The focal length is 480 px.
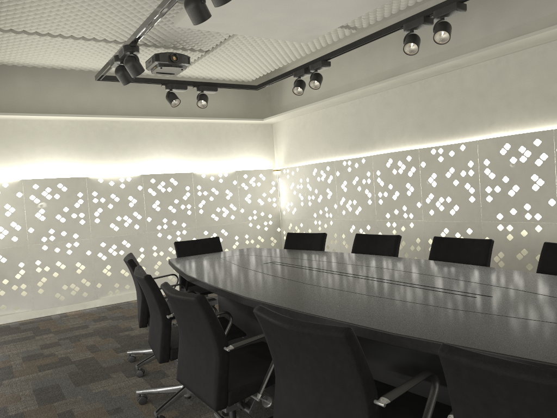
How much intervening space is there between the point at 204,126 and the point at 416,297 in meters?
4.50

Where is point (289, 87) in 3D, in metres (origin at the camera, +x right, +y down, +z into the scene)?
(0.14, -1.53, 6.08)

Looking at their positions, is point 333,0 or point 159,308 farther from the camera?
point 333,0

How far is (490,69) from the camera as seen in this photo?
3.76 m

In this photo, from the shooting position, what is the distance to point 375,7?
283 centimetres

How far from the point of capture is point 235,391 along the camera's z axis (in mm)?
1849

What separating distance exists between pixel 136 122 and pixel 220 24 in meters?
2.87

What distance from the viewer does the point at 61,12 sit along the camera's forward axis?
3433mm

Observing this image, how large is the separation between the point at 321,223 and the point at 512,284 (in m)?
3.67

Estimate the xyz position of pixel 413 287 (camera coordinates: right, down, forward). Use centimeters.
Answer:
(60, 35, 213)

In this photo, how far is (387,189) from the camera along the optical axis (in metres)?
4.71

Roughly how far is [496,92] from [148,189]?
3.64 metres

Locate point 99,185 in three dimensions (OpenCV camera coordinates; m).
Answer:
(-1.91, -0.25, 5.15)

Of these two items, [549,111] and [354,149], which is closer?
[549,111]

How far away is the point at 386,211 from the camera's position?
4.75 metres

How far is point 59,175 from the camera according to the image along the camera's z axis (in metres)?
5.06

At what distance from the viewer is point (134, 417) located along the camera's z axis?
251cm

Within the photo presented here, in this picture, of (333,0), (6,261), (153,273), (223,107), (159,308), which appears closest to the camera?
(159,308)

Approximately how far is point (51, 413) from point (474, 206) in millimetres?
3291

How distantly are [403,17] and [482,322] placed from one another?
11.9 feet

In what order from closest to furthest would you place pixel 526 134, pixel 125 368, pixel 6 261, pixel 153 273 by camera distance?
1. pixel 125 368
2. pixel 526 134
3. pixel 6 261
4. pixel 153 273

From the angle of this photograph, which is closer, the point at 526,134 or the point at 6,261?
the point at 526,134

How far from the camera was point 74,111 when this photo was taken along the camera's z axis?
5145 millimetres
